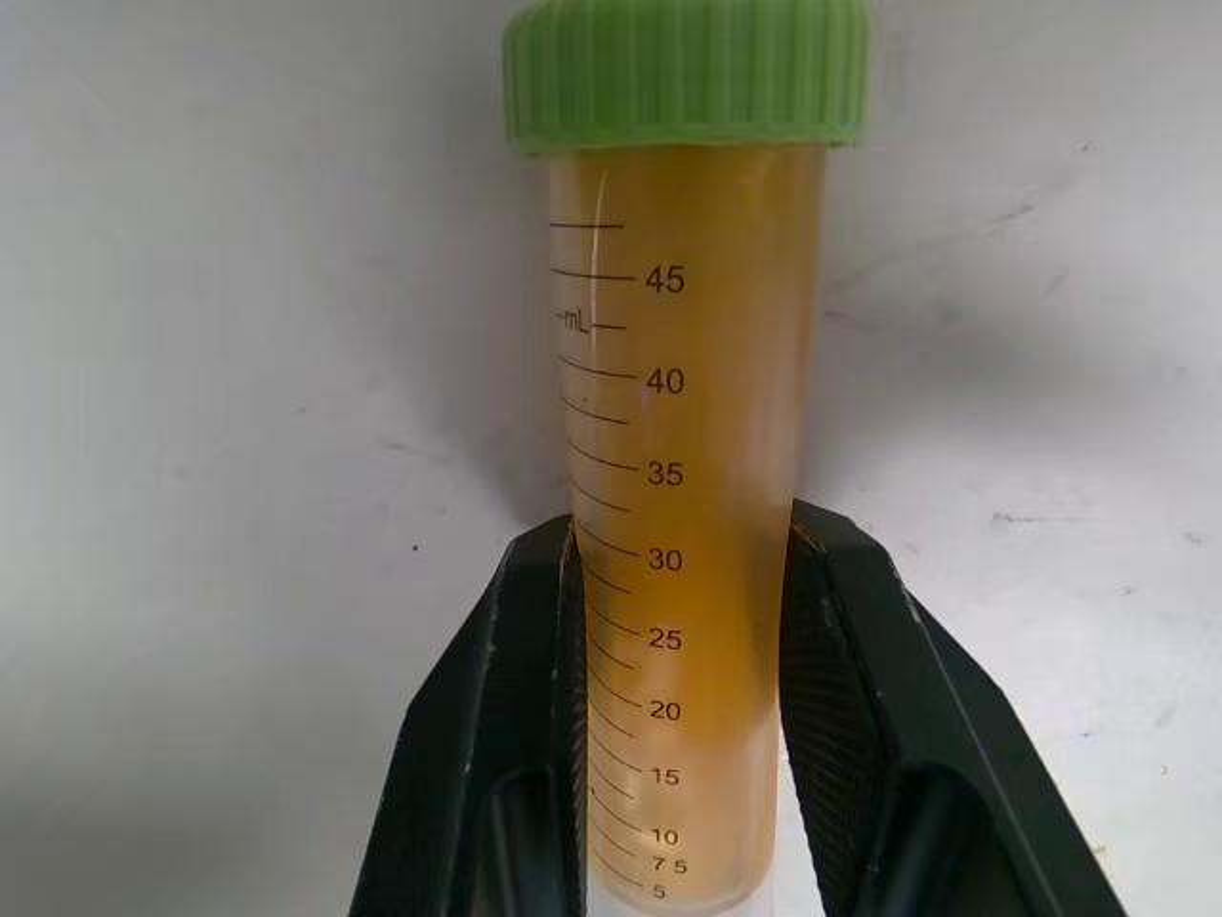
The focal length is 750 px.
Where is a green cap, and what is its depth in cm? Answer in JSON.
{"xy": [604, 75], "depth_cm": 6.0}
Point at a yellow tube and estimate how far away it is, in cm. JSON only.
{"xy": [684, 247], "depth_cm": 6.6}
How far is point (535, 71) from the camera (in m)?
0.063
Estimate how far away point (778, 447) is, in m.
0.075
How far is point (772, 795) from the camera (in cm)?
10.3
